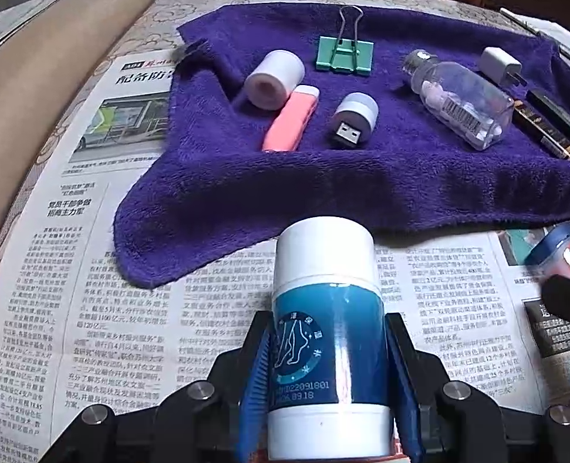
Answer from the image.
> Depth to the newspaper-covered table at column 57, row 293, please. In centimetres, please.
14.6 cm
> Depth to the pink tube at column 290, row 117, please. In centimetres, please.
18.9 cm
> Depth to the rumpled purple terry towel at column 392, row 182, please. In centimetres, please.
14.5 cm
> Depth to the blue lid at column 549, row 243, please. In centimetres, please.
14.3 cm
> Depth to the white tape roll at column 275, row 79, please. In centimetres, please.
19.8 cm
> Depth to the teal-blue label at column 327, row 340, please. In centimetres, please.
9.1 cm
